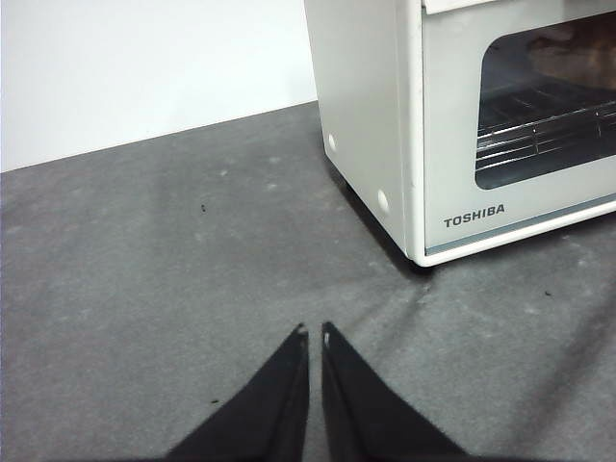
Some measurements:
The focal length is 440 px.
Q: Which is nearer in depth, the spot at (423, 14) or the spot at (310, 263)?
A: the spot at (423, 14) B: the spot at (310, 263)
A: A: the spot at (423, 14)
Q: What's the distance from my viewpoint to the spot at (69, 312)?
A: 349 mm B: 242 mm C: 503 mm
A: A: 349 mm
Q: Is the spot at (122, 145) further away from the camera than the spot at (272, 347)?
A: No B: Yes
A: B: Yes
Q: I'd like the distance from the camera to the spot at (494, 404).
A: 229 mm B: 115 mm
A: A: 229 mm
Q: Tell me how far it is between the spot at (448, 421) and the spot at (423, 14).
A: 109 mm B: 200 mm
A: B: 200 mm
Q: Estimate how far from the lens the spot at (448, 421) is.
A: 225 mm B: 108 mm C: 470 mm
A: A: 225 mm
